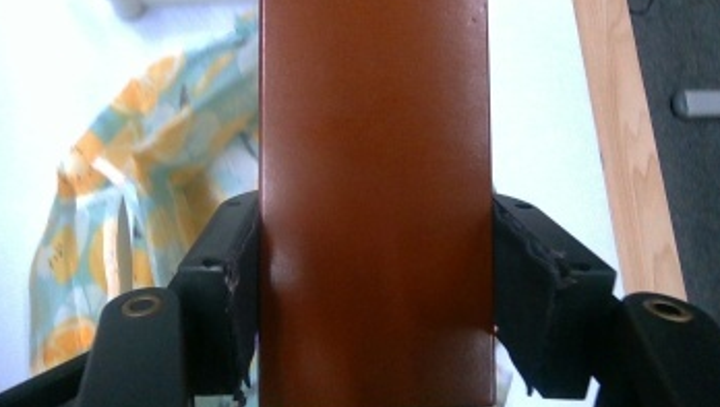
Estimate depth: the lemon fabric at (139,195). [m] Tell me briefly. Close to 0.188 m.
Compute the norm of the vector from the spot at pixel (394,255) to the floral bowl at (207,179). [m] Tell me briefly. I can't answer that: there isn't a floral bowl in the photo.
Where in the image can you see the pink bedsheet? I don't see the pink bedsheet anywhere in the frame.
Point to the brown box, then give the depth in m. (377,166), 0.090 m
